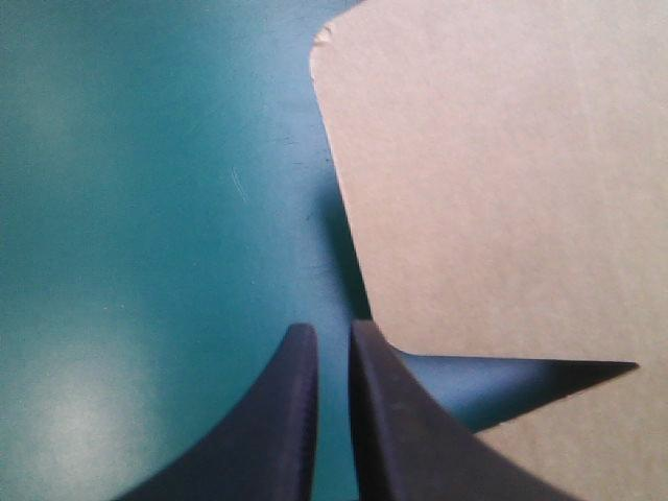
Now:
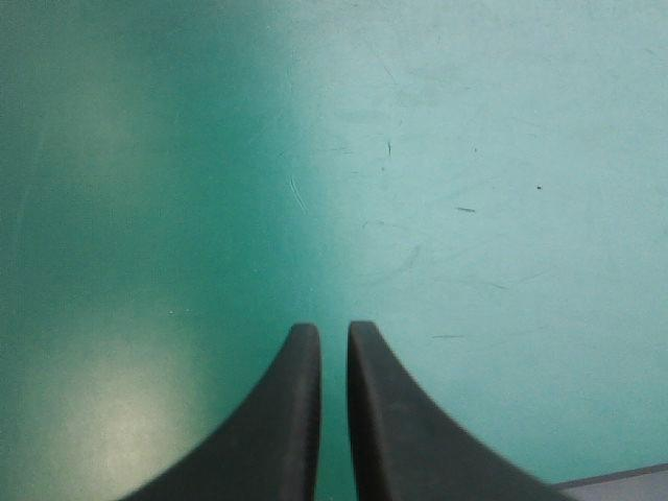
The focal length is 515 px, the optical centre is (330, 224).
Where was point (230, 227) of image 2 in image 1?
[168, 219]
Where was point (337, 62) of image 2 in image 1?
[281, 49]
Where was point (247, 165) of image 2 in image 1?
[187, 155]
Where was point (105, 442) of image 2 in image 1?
[37, 443]
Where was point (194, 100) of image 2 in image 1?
[130, 86]
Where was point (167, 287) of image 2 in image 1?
[101, 282]
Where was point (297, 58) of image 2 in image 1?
[240, 44]
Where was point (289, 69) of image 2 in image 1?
[231, 55]
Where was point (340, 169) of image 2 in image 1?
[284, 160]
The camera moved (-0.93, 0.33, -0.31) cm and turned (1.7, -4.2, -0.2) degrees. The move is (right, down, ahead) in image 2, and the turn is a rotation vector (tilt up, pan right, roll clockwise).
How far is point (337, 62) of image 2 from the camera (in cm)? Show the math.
In image 1: (281, 49)
Lens distortion: small
Without the rotation = (281, 49) rotated by (-1.7, 4.2, 0.2) degrees = (320, 66)
Disparity in x = 320 - 337 = -17 px
Pixels from centre = 320 - 330 = -10 px
Depth = (focal length * move right - pixels from centre * move ahead) / disparity = (515 * (-0.93) - (-10) * (-0.31)) / (-17) = (-478.95 - 3.1) / (-17) = -482.05 / (-17) = 28.4 cm
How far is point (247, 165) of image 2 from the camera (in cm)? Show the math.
In image 1: (187, 155)
Lens distortion: small
Without the rotation = (187, 155) rotated by (-1.7, 4.2, 0.2) degrees = (228, 171)
Disparity in x = 228 - 247 = -19 px
Pixels from centre = 228 - 330 = -102 px
Depth = (focal length * move right - pixels from centre * move ahead) / disparity = (515 * (-0.93) - (-102) * (-0.31)) / (-19) = (-478.95 - 31.62) / (-19) = -510.57 / (-19) = 26.9 cm
